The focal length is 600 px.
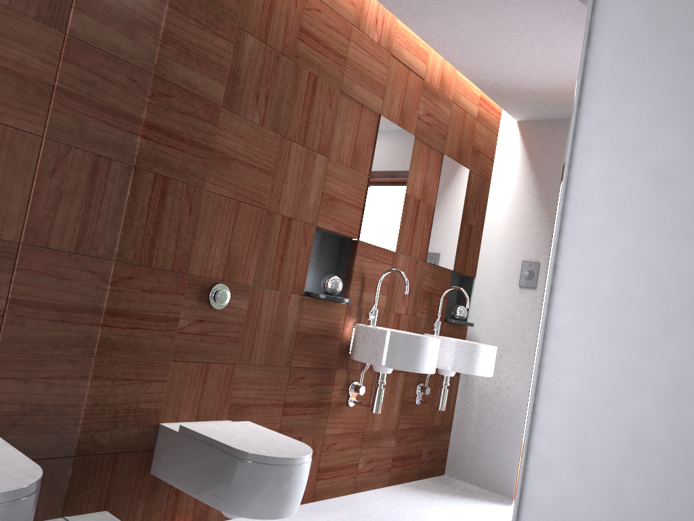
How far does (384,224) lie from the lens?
4.27 feet

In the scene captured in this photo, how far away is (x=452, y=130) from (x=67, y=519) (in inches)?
65.4

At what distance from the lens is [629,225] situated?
1009mm

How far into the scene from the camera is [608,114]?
1063mm

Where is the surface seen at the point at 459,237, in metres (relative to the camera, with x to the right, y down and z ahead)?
(0.22, -0.05, 1.18)

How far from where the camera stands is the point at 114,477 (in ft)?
5.77

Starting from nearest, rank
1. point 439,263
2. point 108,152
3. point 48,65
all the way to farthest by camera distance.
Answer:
point 439,263 < point 48,65 < point 108,152

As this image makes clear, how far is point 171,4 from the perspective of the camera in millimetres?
2018

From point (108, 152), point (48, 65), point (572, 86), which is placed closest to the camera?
point (572, 86)

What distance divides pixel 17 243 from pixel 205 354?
0.66m

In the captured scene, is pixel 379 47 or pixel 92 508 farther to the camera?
pixel 92 508

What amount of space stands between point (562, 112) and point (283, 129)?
73cm

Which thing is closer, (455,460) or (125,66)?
(455,460)

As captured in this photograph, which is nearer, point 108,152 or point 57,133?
point 57,133

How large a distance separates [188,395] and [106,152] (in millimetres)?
835

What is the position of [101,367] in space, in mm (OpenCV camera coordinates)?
(-776, 338, 1902)

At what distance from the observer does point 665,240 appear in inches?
38.2

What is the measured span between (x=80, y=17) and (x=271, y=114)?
73 centimetres

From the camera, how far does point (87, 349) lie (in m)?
1.92

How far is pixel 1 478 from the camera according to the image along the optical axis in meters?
1.31

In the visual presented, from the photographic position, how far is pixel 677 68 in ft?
3.29

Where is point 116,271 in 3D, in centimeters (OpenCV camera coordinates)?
(-74, 4, 194)

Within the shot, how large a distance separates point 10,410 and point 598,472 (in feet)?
5.24
